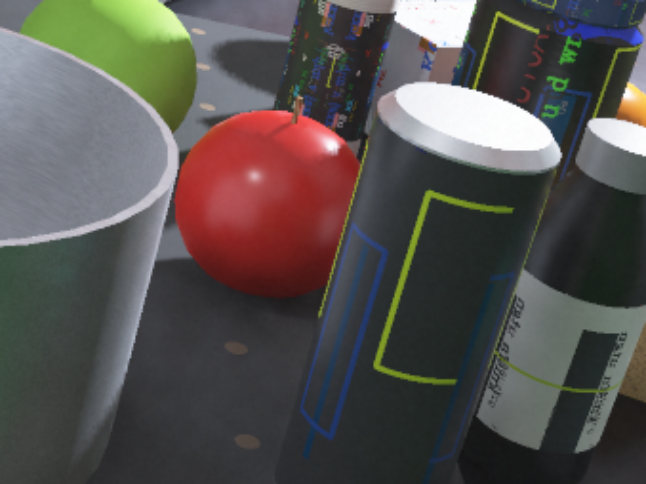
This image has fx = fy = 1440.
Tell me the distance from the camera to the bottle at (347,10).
about 66.0 cm
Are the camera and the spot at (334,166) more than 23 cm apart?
yep
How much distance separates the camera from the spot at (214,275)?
about 54.5 cm
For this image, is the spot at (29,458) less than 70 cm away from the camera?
yep
